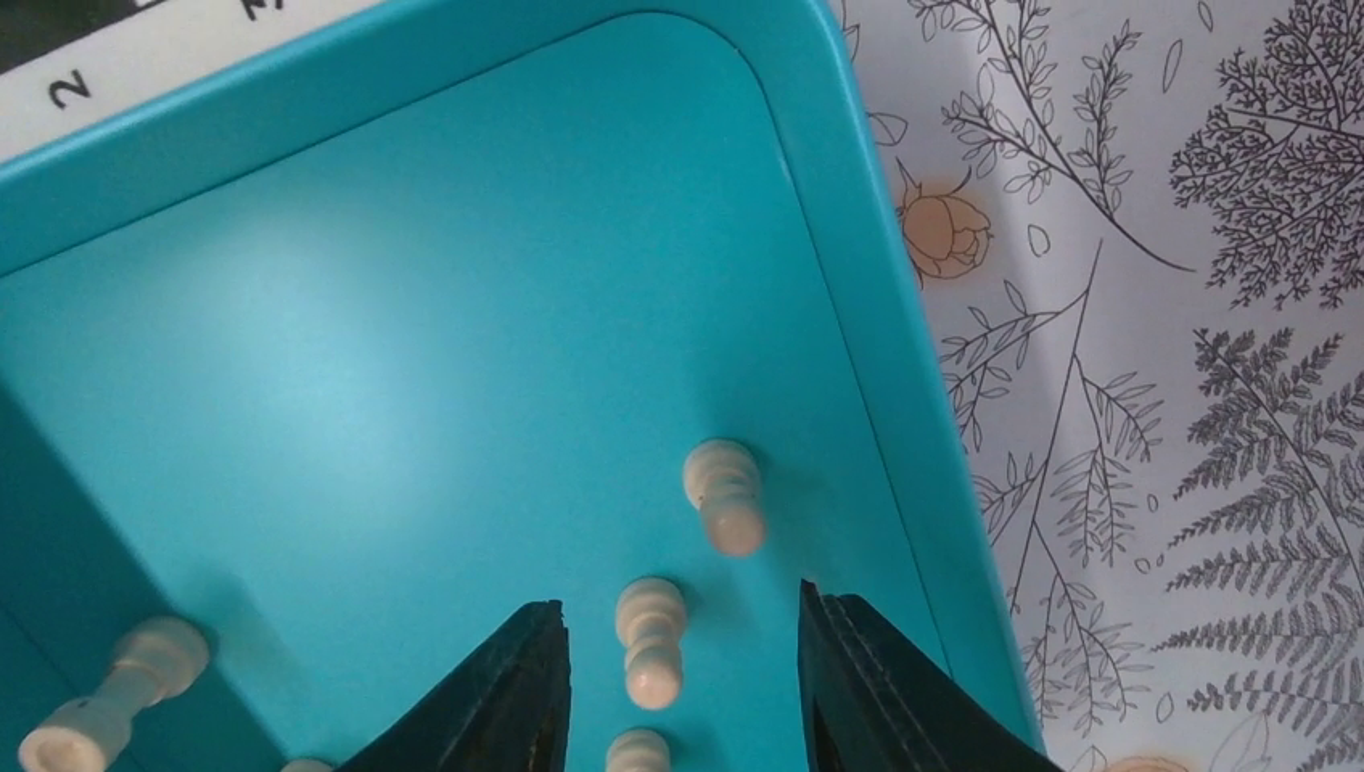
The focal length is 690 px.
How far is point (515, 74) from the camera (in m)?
0.12
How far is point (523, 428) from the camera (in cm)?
14.1
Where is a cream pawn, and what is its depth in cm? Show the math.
Location: (650, 639)
Opposite edges: (651, 576), (651, 710)
Size in the image = 710 - 576 = 134 px
Physical size ≈ 2.9 cm
Distance from the camera = focal length · physical size / size in the image = 690 · 2.9 / 134 = 14.9 cm
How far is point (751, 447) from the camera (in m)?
0.15
